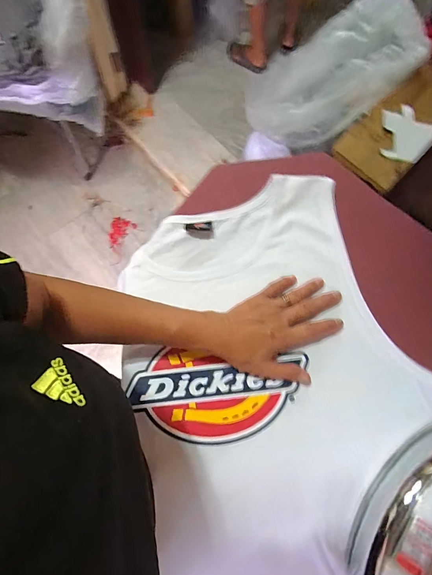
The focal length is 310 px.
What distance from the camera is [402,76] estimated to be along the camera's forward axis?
0.95 meters

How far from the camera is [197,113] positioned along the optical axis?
148.1 cm

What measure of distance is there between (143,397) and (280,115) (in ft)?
3.05

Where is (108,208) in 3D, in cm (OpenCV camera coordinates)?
(-48.4, -35.9, 139.7)

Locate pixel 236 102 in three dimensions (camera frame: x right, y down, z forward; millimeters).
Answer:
(98, -867, 1435)

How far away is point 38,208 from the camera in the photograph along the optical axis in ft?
4.59

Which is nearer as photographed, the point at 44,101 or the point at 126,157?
the point at 44,101

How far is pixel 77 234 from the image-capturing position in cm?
131.4

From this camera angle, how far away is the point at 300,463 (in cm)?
36.8

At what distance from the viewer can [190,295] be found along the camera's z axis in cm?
43.2

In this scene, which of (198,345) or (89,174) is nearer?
(198,345)

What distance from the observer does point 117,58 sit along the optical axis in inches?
55.80

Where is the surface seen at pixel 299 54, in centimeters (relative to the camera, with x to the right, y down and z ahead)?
(26.6, -74.5, 97.1)

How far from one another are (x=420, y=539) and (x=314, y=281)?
280 millimetres

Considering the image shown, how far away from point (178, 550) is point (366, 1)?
1381 mm

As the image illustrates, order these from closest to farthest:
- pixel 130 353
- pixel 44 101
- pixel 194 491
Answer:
pixel 194 491 → pixel 130 353 → pixel 44 101

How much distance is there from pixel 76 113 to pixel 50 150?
52.2 centimetres

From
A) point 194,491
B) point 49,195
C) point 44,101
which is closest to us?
point 194,491

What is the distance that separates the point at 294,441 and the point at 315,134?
938mm

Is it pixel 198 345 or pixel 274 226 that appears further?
pixel 274 226

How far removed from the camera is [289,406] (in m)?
0.38

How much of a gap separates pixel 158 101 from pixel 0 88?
0.75 metres

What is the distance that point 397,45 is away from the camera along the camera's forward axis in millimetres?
932
